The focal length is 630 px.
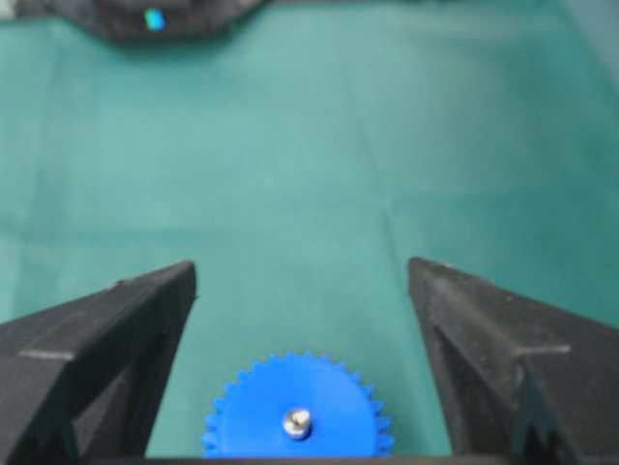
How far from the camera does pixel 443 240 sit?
377 mm

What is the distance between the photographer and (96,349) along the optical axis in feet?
0.33

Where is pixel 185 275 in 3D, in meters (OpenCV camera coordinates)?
(-0.028, 0.008, 0.146)

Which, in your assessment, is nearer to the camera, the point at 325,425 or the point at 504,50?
the point at 325,425

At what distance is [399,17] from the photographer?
48.2 centimetres

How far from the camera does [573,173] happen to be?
405mm

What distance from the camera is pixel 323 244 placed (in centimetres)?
37.4

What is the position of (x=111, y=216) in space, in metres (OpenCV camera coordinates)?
(-0.117, -0.015, 0.380)

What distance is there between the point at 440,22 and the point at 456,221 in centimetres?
18.1

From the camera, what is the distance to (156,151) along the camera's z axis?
1.337 feet

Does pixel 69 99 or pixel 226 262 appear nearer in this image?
pixel 226 262

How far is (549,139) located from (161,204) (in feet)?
0.85

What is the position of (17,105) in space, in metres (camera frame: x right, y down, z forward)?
(-0.195, -0.092, 0.427)

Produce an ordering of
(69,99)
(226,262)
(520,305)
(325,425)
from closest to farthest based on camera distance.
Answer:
(520,305), (325,425), (226,262), (69,99)

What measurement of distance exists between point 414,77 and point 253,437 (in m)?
0.28

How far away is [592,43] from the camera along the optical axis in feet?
1.52

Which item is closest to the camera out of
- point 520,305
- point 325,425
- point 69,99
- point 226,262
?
point 520,305

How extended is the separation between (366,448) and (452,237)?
0.15 meters

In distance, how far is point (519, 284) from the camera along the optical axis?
1.190 feet

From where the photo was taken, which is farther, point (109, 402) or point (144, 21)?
point (144, 21)

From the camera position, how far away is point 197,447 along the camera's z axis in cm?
31.0

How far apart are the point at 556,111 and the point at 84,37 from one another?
1.125 feet

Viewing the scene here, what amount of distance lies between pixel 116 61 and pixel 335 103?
161 mm
